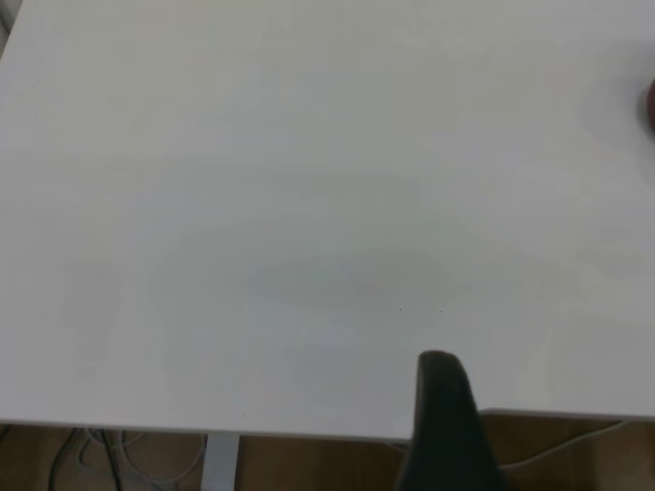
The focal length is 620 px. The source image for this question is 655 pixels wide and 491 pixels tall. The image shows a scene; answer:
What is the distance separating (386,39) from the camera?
1.997 ft

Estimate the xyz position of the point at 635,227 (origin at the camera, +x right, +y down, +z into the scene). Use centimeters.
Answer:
(24.5, -2.1, 51.6)

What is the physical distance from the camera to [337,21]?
61.9cm

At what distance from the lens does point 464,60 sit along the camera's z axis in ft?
1.957

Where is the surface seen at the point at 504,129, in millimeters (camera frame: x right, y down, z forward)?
(151, -110, 561)

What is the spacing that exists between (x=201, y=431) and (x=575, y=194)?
0.356 meters

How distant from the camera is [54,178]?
543 mm

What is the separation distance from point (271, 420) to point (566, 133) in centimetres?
35.4

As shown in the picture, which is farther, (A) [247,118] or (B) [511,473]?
(B) [511,473]

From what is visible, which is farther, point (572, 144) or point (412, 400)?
point (572, 144)

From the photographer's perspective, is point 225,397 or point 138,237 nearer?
point 225,397

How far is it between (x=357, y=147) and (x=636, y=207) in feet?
0.780

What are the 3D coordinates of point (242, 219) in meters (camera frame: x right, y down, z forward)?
(-0.077, -0.028, 0.524)

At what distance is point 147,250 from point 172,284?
0.127ft

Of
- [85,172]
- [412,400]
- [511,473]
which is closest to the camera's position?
[412,400]

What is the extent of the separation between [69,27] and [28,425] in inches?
15.11

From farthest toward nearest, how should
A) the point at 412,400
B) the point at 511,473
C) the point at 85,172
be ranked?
1. the point at 511,473
2. the point at 85,172
3. the point at 412,400

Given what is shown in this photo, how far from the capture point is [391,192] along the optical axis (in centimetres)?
53.4

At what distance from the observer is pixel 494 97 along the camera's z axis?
1.893 ft

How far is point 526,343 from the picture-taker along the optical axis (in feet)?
1.557

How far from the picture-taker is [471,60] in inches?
23.48

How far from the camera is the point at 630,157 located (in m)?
0.547

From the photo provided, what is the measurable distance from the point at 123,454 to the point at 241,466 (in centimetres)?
26.5
